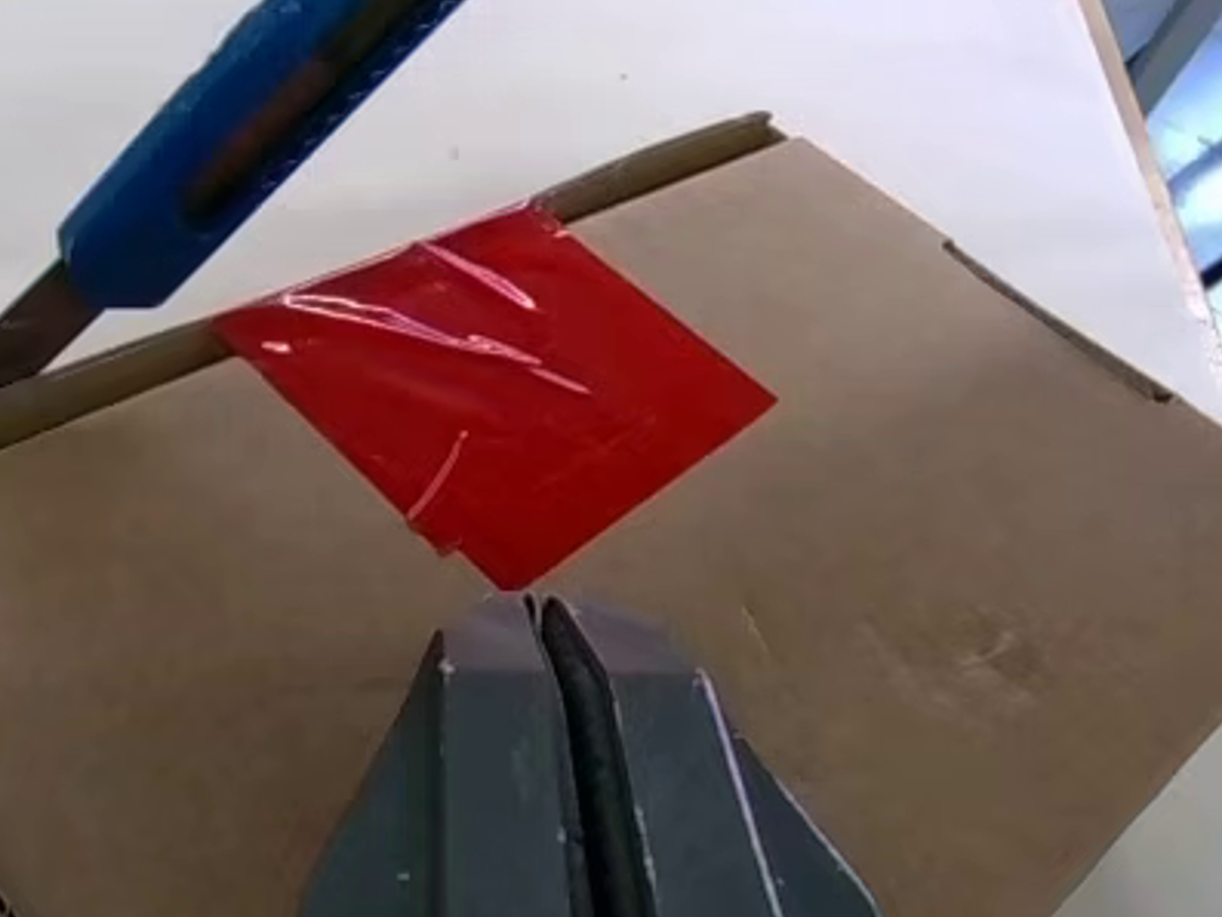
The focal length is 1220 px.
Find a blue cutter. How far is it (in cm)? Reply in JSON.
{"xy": [300, 69], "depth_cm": 11.4}
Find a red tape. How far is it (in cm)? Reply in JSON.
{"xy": [490, 383], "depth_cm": 13.6}
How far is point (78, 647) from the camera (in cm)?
10.3
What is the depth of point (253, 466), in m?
0.120
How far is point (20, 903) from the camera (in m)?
0.088
